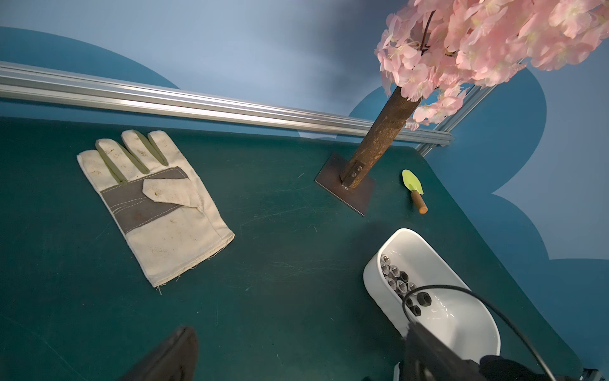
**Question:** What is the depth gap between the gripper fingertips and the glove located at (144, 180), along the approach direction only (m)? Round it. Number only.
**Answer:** 0.25

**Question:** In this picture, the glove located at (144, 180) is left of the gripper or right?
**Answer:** left

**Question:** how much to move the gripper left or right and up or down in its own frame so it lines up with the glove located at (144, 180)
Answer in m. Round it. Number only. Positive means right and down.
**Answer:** -0.24, 0.03

